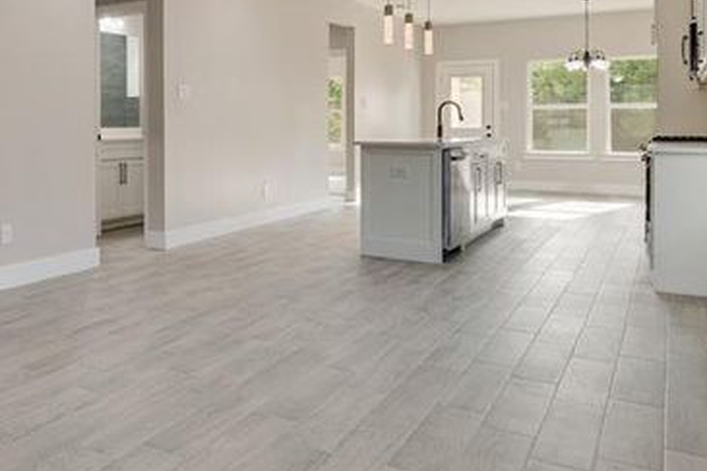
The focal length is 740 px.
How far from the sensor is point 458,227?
21.0 feet

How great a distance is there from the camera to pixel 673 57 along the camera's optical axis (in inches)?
300

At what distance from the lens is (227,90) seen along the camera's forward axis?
7066mm

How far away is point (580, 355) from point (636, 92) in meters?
8.89

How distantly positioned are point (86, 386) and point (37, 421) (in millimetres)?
382

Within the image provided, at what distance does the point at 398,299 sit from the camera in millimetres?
4896

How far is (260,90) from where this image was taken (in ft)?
25.2

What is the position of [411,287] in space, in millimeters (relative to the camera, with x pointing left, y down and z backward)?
(-310, 303, -5231)

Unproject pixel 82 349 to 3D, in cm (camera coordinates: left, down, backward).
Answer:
(132, 56, -352)

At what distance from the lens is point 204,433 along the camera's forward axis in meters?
2.76

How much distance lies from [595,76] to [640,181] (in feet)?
5.27

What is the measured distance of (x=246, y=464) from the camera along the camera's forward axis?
2.57m

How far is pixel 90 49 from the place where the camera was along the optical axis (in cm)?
503

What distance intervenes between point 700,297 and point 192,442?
3838 mm

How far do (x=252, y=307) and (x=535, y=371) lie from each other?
61.8 inches

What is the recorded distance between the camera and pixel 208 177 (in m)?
6.88

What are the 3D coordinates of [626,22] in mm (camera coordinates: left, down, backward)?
(-3826, -3215, -11873)
